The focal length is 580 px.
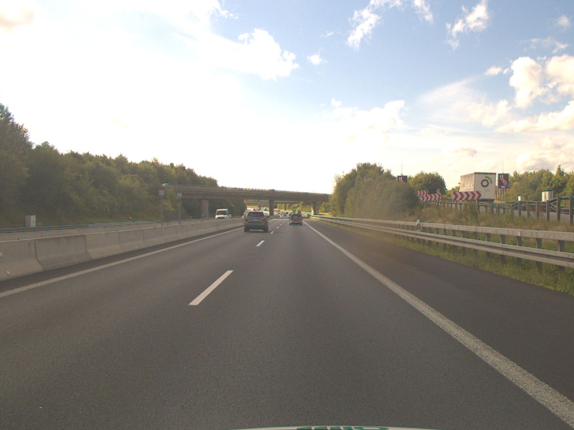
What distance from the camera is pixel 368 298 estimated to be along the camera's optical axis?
10629 mm

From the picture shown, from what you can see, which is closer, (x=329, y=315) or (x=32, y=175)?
(x=329, y=315)

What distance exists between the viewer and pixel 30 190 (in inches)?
2514

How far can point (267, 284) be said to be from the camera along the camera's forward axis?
41.1ft

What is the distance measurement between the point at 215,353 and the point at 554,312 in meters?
5.76

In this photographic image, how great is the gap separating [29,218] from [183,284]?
5013cm

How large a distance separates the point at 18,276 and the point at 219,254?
910 centimetres

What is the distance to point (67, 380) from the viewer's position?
211 inches

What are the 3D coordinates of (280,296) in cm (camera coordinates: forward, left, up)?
(1074, 12, -144)

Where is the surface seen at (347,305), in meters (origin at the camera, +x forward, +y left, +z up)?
(9.90, -1.04, -1.47)

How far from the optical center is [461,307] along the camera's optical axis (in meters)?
9.59

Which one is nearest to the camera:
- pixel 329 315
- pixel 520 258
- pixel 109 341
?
pixel 109 341

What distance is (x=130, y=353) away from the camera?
6429 mm

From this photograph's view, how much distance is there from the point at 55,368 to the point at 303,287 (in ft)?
23.4

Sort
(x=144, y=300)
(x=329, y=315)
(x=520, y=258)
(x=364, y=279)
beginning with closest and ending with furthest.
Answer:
(x=329, y=315) → (x=144, y=300) → (x=364, y=279) → (x=520, y=258)

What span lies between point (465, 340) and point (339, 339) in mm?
1549

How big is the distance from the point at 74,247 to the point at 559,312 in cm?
1337

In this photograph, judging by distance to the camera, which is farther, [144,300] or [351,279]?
[351,279]

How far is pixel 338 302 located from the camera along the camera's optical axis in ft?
32.9

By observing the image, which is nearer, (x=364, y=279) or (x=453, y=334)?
(x=453, y=334)

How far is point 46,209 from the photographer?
6444 cm

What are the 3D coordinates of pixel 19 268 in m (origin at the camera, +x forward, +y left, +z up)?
(13.69, 6.18, -1.18)

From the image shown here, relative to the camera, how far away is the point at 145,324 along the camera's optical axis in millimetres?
8092
